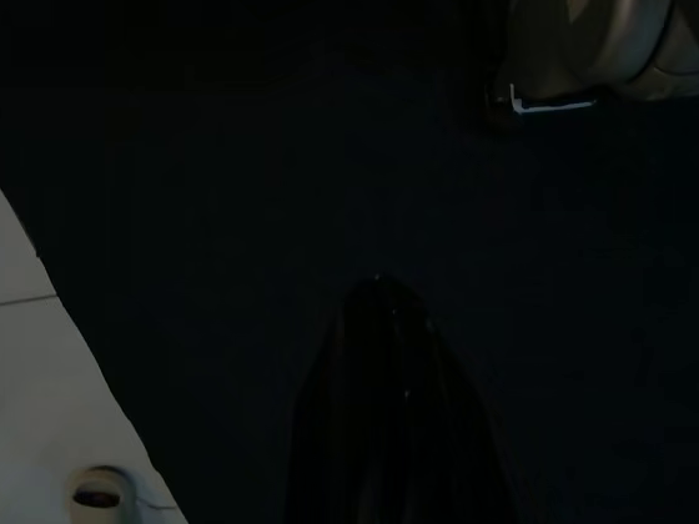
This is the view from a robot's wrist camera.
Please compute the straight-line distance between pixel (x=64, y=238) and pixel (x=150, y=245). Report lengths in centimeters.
10.7 cm.

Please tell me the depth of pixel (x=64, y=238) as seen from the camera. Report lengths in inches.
24.3 in.

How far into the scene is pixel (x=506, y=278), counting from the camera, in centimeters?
60.7 cm.

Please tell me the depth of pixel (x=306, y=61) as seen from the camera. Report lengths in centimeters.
50.4 cm.

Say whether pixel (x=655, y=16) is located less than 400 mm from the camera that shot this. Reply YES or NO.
YES.

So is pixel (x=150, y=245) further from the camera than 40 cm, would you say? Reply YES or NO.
YES.

